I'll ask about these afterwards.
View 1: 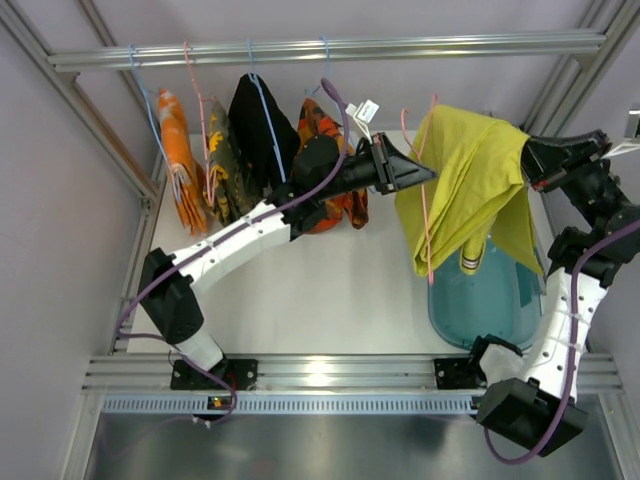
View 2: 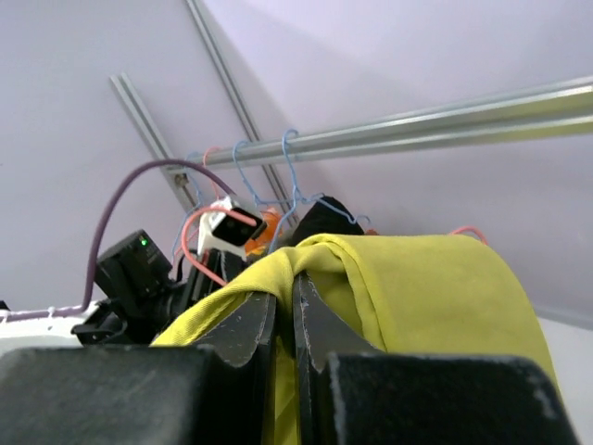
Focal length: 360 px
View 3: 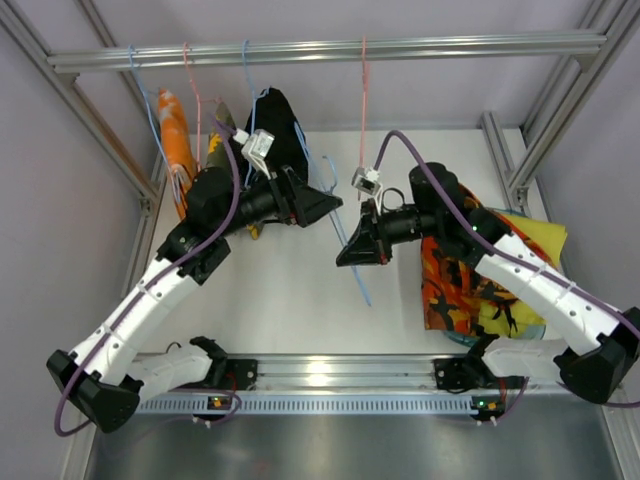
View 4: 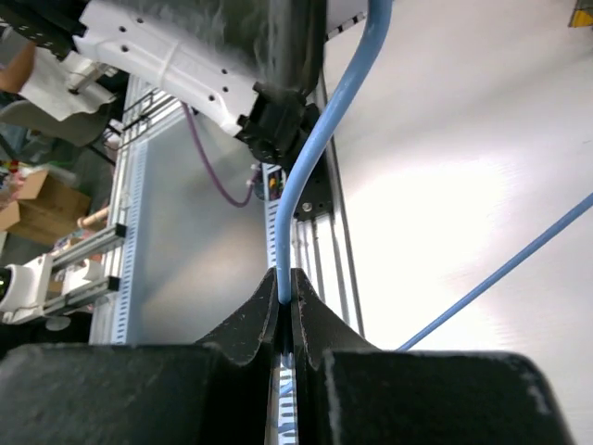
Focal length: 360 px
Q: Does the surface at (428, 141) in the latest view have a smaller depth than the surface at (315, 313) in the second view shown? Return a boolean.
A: False
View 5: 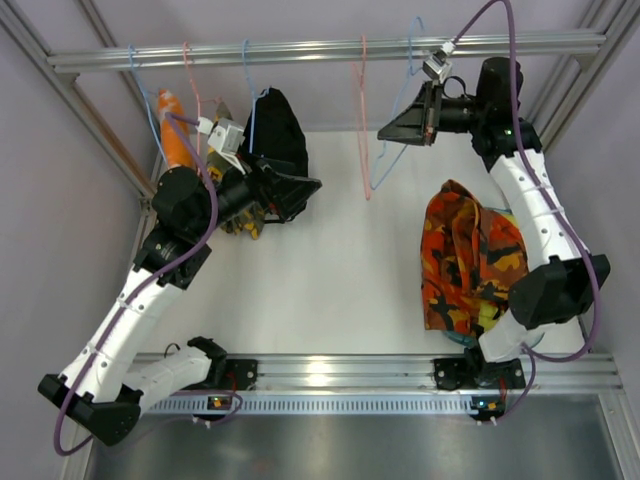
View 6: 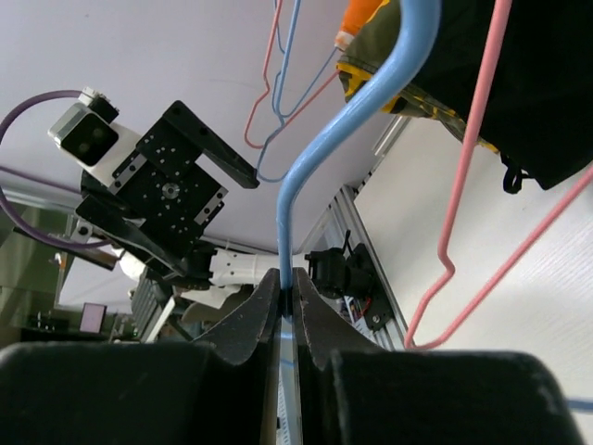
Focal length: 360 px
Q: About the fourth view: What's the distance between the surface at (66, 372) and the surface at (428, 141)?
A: 0.49 metres
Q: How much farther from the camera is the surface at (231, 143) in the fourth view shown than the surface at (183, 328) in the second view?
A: 0.58 metres
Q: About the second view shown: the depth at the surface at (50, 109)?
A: 0.77 metres
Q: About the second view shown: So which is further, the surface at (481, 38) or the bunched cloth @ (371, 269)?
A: The surface at (481, 38)
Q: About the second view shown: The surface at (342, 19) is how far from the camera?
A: 0.64 metres
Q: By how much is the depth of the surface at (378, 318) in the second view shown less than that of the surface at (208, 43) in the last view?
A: 0.55 metres
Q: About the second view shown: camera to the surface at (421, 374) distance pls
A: 0.03 metres
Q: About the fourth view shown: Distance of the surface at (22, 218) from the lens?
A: 2.42 metres
